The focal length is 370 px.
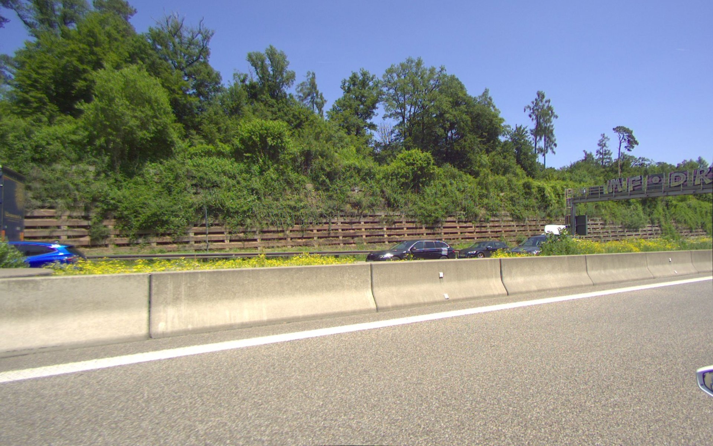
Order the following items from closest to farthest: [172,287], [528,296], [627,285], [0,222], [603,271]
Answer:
[172,287]
[528,296]
[627,285]
[603,271]
[0,222]

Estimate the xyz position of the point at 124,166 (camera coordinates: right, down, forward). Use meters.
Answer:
(-16.11, -3.91, 25.06)

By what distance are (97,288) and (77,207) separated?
23.6 metres

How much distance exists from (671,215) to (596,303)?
267 ft

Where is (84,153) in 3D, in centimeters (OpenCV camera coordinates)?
(-1825, -459, 2430)

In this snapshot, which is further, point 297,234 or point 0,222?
point 297,234

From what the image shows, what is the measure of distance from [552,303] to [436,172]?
112ft

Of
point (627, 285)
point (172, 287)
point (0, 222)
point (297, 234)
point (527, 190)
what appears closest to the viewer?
point (172, 287)

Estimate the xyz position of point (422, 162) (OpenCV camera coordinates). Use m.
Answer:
(6.32, -6.09, 36.90)

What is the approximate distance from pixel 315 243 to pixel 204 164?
10.5m

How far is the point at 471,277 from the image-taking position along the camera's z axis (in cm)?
791

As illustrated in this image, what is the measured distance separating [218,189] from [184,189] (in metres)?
2.39

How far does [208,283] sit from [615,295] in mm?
8423

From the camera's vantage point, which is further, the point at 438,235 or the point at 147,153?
the point at 438,235

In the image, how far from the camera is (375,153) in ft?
225

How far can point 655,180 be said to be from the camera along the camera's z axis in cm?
3853

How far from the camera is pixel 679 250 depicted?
44.5ft

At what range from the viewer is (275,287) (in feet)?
18.9

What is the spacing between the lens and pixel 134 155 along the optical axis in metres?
26.4

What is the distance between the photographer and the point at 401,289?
690cm

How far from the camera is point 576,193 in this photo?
146 feet

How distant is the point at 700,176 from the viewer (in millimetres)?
35335

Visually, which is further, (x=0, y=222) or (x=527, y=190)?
(x=527, y=190)
